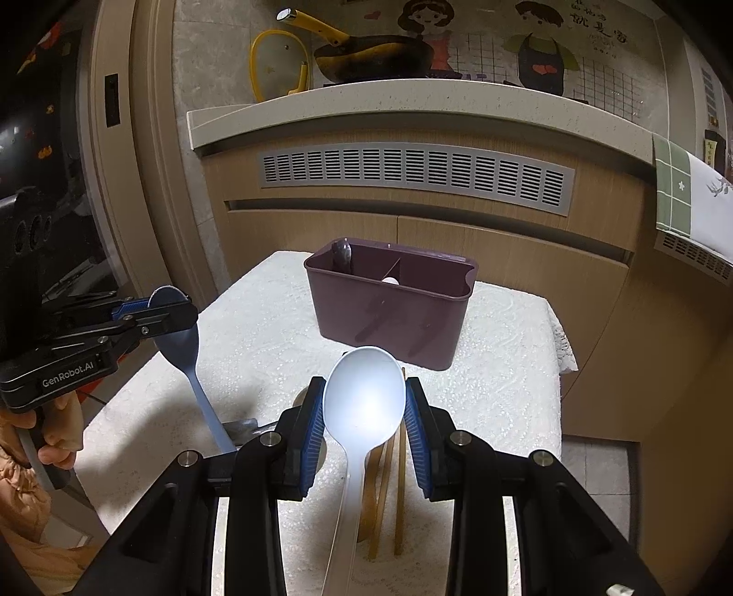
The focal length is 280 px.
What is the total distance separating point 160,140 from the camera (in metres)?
0.417

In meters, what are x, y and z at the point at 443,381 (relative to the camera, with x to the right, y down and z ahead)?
(0.089, 0.079, 0.302)

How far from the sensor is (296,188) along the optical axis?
0.515 meters

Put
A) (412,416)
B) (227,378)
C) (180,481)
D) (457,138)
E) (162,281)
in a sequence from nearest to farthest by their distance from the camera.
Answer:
(180,481), (412,416), (227,378), (457,138), (162,281)

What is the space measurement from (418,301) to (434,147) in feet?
0.891

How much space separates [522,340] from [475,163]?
0.271 meters

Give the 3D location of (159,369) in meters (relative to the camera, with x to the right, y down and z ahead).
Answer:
(-0.299, 0.085, 0.323)

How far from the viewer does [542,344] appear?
1.093 feet

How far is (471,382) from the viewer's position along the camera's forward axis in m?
0.297

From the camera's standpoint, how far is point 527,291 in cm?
44.1

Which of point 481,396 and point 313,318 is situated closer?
point 481,396

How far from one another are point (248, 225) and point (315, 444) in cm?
64.3

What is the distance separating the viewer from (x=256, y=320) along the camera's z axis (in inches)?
16.01

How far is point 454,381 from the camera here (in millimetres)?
300

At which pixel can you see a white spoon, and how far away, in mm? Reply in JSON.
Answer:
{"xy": [364, 404], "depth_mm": 108}

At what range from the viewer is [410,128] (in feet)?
1.219

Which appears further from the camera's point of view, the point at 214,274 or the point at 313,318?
the point at 214,274

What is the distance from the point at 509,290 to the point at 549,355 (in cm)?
15.7
